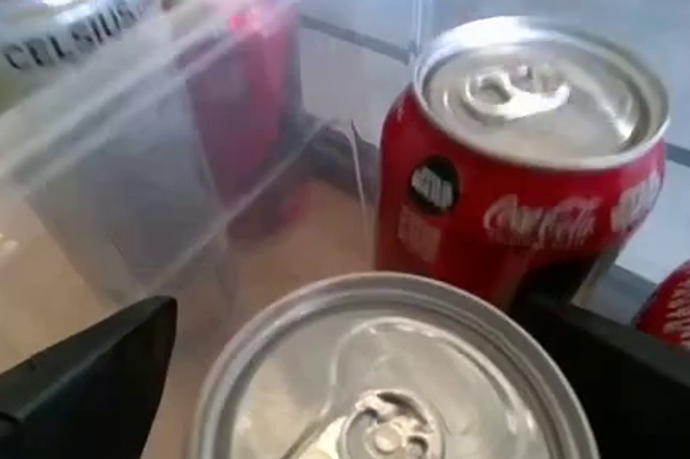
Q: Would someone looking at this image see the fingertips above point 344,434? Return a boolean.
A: True
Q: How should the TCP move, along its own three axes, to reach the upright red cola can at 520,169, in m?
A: right 0.036, up 0.031, forward 0.012
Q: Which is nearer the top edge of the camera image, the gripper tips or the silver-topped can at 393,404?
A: The gripper tips
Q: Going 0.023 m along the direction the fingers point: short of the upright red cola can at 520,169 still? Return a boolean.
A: False
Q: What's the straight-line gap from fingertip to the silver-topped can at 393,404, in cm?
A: 3.5
